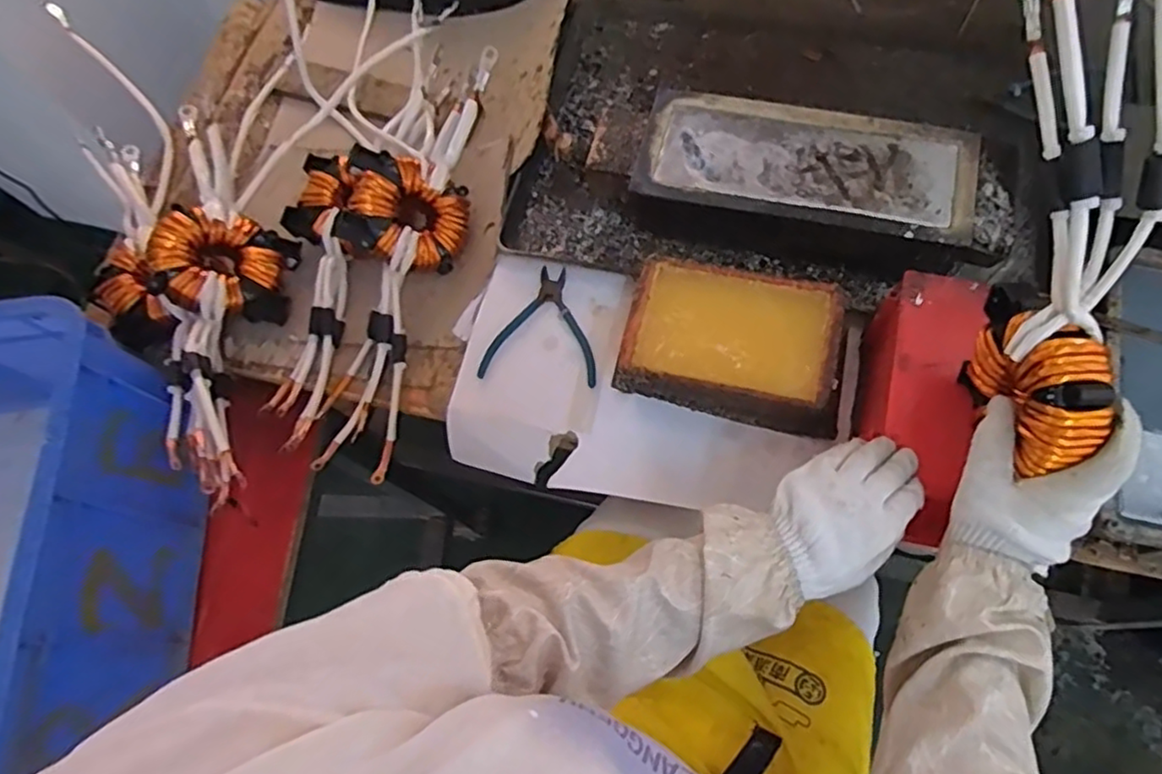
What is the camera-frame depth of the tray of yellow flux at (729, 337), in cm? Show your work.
Opposite edges: (624, 328), (840, 364)
Real size parallel to the image plane ≈ 21.9 cm
Size in pixels = sqrt((840 - 624)^2 + (364 - 328)^2) = 219 px
Focal length ≈ 660 px
Depth = focal length * real size / size in pixels = 660 * 21.9 / 219 = 66.0 cm
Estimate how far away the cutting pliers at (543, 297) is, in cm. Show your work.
Opposite edges: (565, 269), (478, 378)
Real size parallel to the image plane ≈ 15.1 cm
Size in pixels = sqrt((565 - 478)^2 + (378 - 269)^2) = 139 px
Depth = focal length * real size / size in pixels = 660 * 15.1 / 139 = 71.7 cm
